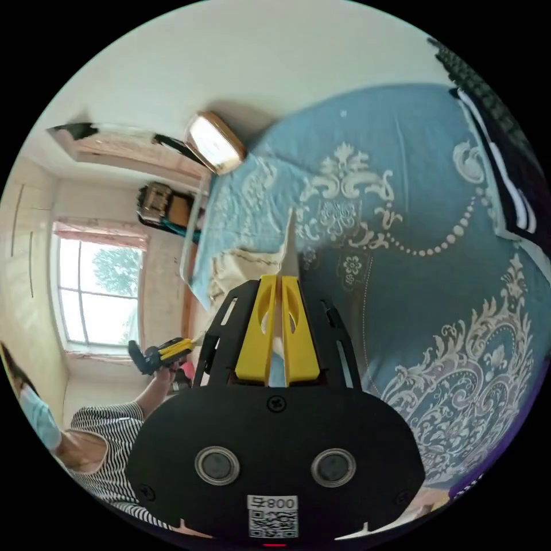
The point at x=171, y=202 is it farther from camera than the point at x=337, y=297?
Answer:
yes
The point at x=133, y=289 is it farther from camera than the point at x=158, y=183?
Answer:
yes
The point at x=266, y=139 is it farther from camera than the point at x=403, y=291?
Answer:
yes
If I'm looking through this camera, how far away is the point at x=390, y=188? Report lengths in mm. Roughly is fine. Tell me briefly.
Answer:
Maybe 303 mm.
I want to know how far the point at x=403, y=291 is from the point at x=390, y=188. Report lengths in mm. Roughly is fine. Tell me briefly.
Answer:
Close to 251 mm.
